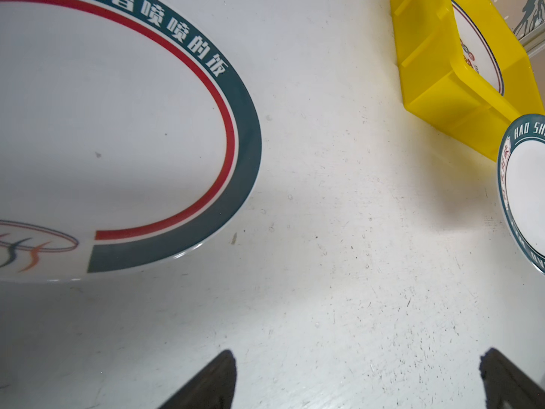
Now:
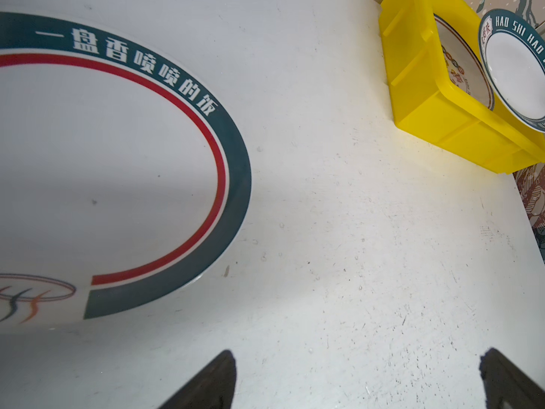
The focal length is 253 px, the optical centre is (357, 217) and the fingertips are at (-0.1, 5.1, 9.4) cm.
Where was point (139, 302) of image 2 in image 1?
[145, 260]
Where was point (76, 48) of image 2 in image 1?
out of view
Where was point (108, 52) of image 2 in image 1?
out of view
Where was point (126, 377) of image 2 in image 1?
[130, 338]
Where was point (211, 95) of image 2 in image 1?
[221, 55]
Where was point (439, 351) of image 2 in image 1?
[442, 335]
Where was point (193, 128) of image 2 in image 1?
[202, 88]
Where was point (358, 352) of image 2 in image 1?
[364, 330]
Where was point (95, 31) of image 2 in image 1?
out of view
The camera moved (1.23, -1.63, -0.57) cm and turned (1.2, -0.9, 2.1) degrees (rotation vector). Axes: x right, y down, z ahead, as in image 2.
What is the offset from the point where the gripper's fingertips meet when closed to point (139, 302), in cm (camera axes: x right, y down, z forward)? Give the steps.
Same point in image 1: (145, 260)
Lens distortion: small, but non-square pixels can throw off triangulation
Depth by eye ≈ 14.6 cm
Right of the camera ≈ -12.6 cm
Down from the camera ≈ 4.6 cm
Offset = (right, down, depth) - fingertips = (-12.6, 4.6, 14.6) - (-0.1, 5.1, 9.4) = (-12.5, -0.5, 5.2) cm
If I closed now, would that point be between the fingertips? no
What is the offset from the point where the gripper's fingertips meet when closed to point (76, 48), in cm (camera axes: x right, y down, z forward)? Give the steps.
Same point in image 1: out of view, so can't triangulate
Depth by eye ≈ 16.4 cm
Right of the camera ≈ -18.3 cm
Down from the camera ≈ -10.3 cm
Offset = (right, down, depth) - fingertips = (-18.3, -10.3, 16.4) - (-0.1, 5.1, 9.4) = (-18.2, -15.4, 7.0) cm
If I closed now, would that point be between the fingertips? no
